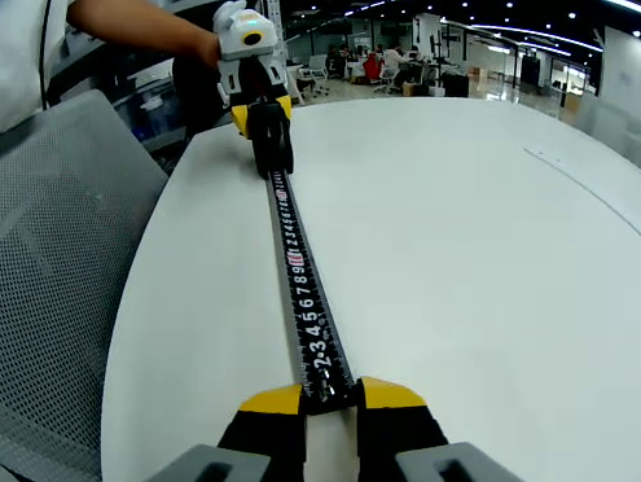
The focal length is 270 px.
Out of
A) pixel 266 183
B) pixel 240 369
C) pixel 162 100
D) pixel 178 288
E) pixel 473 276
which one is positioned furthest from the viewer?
pixel 162 100

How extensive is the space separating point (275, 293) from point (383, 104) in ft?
1.948

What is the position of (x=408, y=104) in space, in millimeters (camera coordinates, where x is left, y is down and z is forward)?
(-217, -347, 605)

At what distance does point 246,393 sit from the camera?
12.4 centimetres

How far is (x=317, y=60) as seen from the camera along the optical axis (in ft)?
14.093

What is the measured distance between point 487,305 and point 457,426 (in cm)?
8.2

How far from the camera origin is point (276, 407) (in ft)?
0.261

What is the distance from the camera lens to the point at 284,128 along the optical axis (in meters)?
0.292

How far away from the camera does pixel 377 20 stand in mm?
4561

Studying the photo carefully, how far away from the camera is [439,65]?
11.767 feet

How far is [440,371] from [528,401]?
0.185ft

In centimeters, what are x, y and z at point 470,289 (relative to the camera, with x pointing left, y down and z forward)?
(-9.9, 3.1, 16.0)

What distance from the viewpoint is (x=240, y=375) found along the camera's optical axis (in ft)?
0.437

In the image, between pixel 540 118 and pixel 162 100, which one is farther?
pixel 162 100

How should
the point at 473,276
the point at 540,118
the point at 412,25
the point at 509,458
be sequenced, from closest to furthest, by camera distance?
the point at 509,458 < the point at 473,276 < the point at 540,118 < the point at 412,25

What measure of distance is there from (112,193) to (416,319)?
34.0 centimetres

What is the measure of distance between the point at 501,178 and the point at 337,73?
605.3 centimetres

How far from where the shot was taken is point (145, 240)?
248 mm

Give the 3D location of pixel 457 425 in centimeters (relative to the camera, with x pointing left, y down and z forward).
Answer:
(-6.4, 8.8, 9.7)

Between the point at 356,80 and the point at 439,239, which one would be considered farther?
the point at 356,80

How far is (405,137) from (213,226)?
1.018 feet

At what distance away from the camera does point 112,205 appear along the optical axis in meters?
0.250

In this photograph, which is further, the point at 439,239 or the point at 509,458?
the point at 439,239
